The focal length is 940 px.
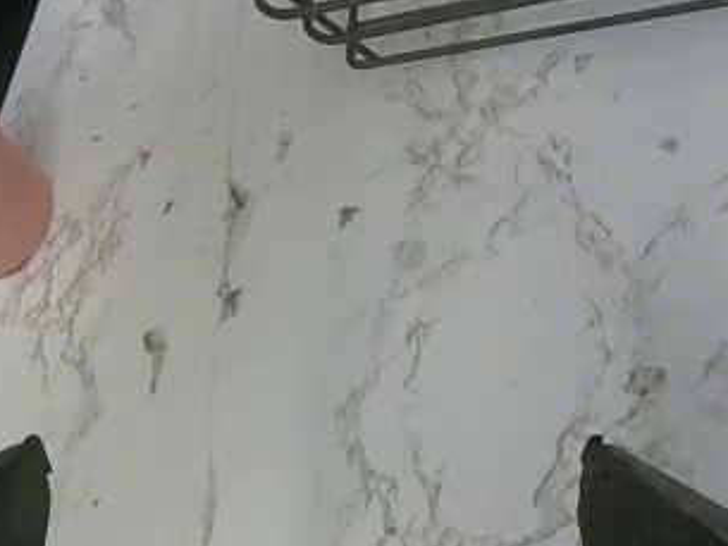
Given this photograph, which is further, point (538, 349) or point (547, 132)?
point (547, 132)

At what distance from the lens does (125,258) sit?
1.301ft

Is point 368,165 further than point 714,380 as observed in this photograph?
Yes

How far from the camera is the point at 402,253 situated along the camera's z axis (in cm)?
34.7

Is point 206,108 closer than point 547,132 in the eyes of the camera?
No

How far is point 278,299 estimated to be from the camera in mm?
361

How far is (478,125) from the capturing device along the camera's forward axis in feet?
1.162

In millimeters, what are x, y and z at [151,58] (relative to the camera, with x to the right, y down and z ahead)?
(-98, -98, 431)

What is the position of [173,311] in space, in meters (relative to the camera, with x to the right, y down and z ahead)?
(-0.078, 0.016, 0.377)

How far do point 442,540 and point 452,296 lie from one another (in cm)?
8.5

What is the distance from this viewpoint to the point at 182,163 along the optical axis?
403mm

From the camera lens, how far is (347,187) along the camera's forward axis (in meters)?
0.367

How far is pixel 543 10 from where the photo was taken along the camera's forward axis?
362mm

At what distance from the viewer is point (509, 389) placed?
0.314 meters

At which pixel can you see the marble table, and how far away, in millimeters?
(566, 311), 316 millimeters

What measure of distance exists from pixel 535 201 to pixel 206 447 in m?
0.152

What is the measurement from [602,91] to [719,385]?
11.3cm

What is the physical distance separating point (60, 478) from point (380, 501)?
0.140m
